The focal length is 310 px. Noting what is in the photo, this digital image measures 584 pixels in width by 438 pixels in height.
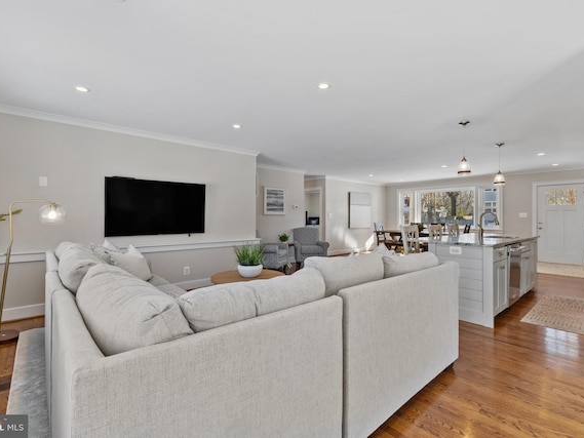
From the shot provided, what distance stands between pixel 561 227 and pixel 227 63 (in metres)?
8.51

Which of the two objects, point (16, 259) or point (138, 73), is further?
point (16, 259)

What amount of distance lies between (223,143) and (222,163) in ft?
1.18

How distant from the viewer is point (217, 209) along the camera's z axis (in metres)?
4.82

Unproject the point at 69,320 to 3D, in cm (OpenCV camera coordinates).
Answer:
(-76, 35, 102)

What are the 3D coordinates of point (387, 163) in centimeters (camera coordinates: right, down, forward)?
(198, -115, 641)

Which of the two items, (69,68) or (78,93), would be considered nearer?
(69,68)

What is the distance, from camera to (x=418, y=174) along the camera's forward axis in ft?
26.5

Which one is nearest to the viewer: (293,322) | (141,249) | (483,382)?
(293,322)

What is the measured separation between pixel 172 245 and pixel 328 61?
128 inches

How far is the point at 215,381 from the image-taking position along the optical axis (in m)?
0.97

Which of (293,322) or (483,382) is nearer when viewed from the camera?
(293,322)

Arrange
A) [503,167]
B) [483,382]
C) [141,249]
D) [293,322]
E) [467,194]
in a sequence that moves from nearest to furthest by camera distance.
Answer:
[293,322], [483,382], [141,249], [503,167], [467,194]

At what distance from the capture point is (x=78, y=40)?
199 centimetres

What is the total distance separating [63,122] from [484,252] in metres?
4.88

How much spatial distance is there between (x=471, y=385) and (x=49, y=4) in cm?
349

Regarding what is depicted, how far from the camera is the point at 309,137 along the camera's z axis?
4.36 metres

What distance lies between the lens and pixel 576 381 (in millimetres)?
2188

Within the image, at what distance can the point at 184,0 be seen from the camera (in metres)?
1.64

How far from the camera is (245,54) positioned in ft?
7.15

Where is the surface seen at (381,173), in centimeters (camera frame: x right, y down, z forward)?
(228, -116, 789)

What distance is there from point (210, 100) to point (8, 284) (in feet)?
9.76

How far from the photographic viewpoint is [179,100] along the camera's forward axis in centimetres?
299
